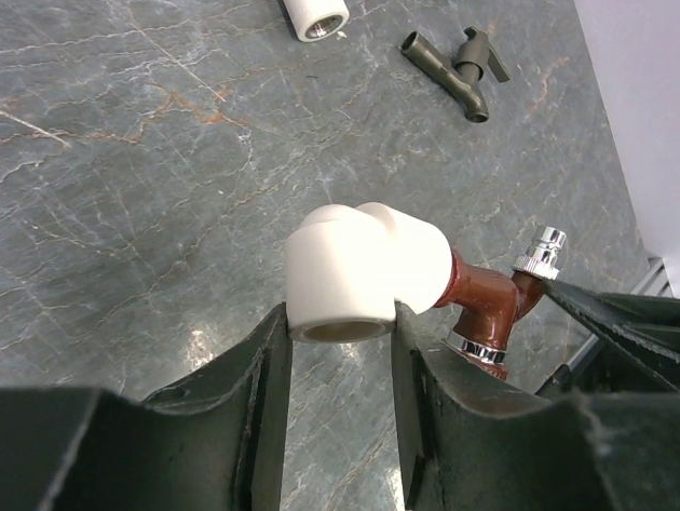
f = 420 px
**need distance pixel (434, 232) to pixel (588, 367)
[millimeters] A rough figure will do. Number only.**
405

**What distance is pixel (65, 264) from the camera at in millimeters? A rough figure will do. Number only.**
194

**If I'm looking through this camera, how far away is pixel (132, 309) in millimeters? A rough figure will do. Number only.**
208

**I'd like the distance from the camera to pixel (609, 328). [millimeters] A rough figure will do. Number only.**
185

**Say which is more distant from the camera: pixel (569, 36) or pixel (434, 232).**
pixel (569, 36)

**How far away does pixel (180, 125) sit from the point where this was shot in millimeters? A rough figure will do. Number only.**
236

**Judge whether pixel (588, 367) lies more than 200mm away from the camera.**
yes

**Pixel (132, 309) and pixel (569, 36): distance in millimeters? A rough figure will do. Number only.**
663

